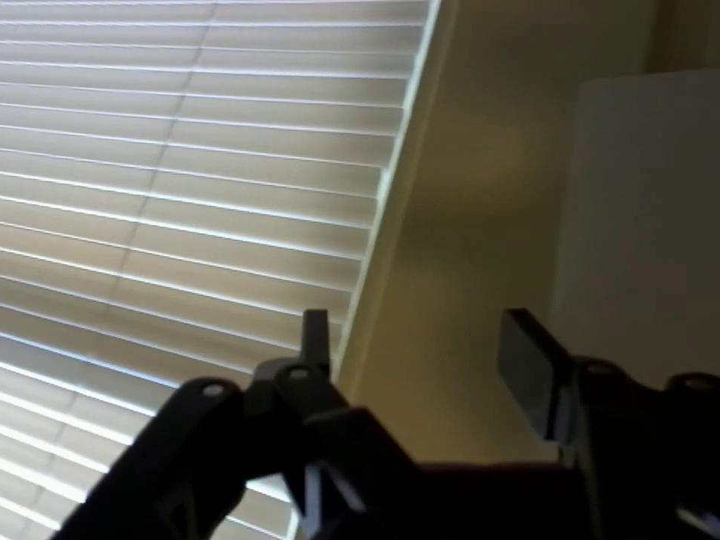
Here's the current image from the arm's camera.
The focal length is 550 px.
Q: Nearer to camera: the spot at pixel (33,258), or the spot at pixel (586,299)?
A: The spot at pixel (586,299).
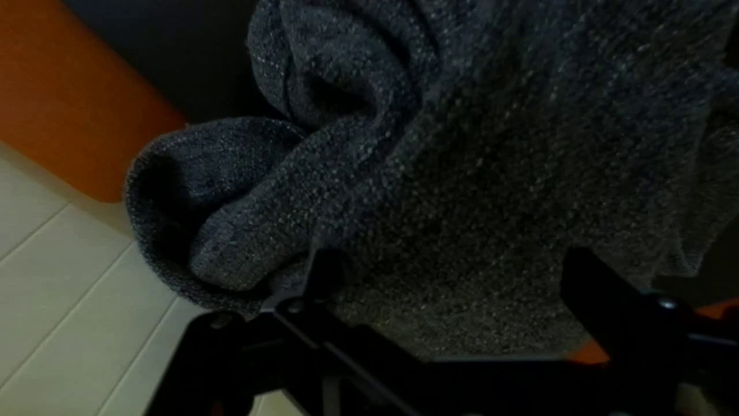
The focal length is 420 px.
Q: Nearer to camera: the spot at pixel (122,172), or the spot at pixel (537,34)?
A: The spot at pixel (537,34).
